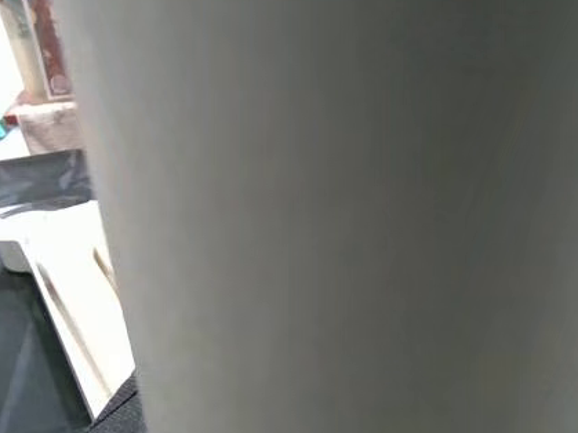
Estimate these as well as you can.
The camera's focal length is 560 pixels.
From this vantage point, how far off is pixel 208,411?
1) 98 millimeters
2) 30 millimeters
3) 16 millimeters
4) 54 millimeters
4
How far does the camera sit from pixel 548,299?
1) 127 millimeters
2) 46 millimeters
3) 28 millimeters
4) 77 millimeters
2
distance camera pixel 43,195
1) 665 millimeters
2) 371 millimeters
1
Tell me which of pixel 429,131 and pixel 24,62 is more distant from the lens.
1) pixel 24,62
2) pixel 429,131
1
What's the camera depth reading for pixel 101,330?
1) 714 millimeters
2) 362 millimeters
3) 184 millimeters
4) 93 millimeters
2
What distance is pixel 512,126 from the camera at?
1) 25 millimeters
2) 41 millimeters
2
